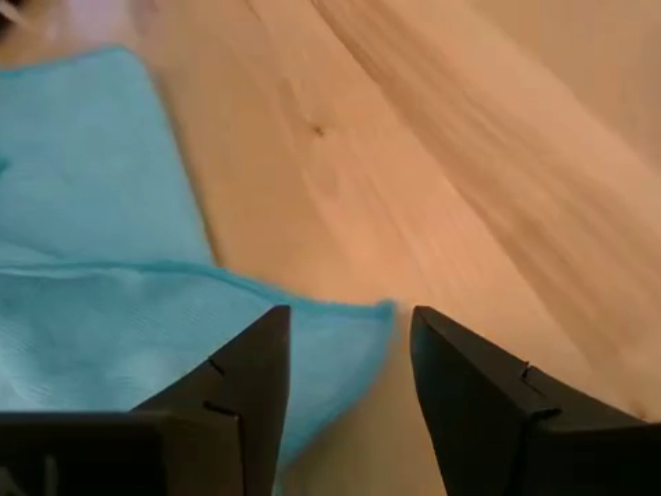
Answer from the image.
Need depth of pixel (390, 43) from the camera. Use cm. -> 19.1 centimeters
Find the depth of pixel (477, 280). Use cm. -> 14.4 centimeters
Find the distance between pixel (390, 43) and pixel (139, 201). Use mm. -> 140 millimeters
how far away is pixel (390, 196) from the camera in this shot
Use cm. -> 16.7 centimeters
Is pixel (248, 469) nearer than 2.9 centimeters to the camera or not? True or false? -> false
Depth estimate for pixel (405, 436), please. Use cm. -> 13.8 centimeters
